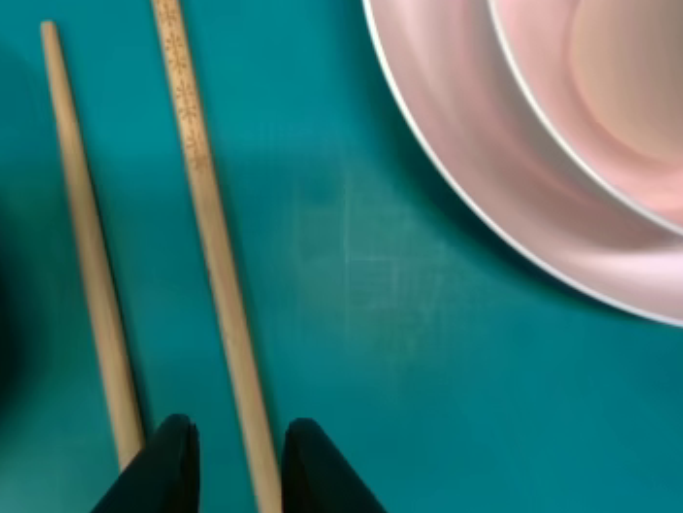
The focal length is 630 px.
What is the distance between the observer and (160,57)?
0.524 ft

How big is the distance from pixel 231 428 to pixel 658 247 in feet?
0.385

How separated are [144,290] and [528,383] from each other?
0.338 ft

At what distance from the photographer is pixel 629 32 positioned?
135mm

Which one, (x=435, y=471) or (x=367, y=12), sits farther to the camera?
(x=435, y=471)

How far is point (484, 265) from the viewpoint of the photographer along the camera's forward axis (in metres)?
0.174

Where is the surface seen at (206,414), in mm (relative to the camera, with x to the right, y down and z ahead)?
(-35, 41, 162)

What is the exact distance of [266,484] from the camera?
163 mm

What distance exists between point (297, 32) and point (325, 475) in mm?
125

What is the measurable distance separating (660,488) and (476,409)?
0.172 feet

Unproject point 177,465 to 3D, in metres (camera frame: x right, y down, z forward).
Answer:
(-0.020, 0.026, 0.076)

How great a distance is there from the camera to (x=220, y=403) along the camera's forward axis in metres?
0.163

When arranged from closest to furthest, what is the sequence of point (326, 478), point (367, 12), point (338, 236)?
point (326, 478) < point (367, 12) < point (338, 236)

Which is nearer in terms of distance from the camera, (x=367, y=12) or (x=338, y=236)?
(x=367, y=12)

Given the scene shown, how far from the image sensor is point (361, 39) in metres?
0.168

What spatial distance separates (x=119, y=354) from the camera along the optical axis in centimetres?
15.5

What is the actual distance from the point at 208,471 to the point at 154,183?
76 millimetres

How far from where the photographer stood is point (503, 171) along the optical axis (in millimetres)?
155

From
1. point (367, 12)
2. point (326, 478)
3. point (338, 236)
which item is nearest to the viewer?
point (326, 478)

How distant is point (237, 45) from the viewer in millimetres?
163

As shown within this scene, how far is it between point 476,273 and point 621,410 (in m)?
0.052

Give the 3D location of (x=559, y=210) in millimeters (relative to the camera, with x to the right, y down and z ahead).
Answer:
(51, -11, 161)
